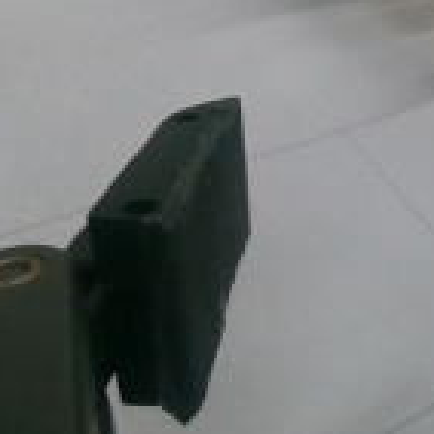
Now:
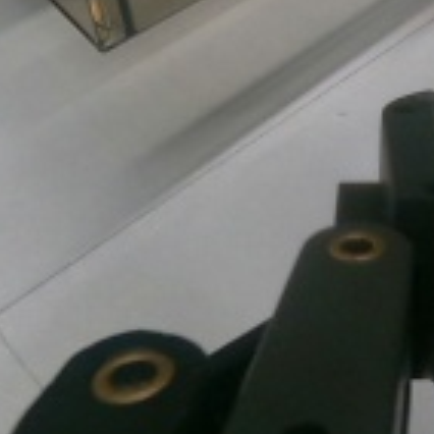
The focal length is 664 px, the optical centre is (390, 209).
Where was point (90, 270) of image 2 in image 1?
[402, 120]
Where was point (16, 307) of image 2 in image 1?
[359, 127]
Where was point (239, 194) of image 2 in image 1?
out of view
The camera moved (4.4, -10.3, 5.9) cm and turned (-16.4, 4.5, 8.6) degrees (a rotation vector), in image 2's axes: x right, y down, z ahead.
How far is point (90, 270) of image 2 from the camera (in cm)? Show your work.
Match in image 1: (402, 120)
Lens distortion: small
Corrected for the turn = (402, 120) rotated by (16.4, -4.5, -8.6) degrees = (319, -84)
Disparity in y = -84 - 270 = -354 px
Pixels from centre = -84 - 209 = -293 px
Depth = (focal length * move down - pixels from centre * move ahead) / disparity = (664 * (-10.3) - (-293) * 5.9) / (-354) = (-6839.2 - (-1728.7)) / (-354) = -5110.5 / (-354) = 14.4 cm
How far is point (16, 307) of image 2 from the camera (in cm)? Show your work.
Match in image 1: (359, 127)
Lens distortion: small
Corrected for the turn = (359, 127) rotated by (16.4, -4.5, -8.6) degrees = (273, -69)
Disparity in y = -69 - 307 = -376 px
Pixels from centre = -69 - 209 = -278 px
Depth = (focal length * move down - pixels from centre * move ahead) / disparity = (664 * (-10.3) - (-278) * 5.9) / (-376) = (-6839.2 - (-1640.2)) / (-376) = -5199 / (-376) = 13.8 cm
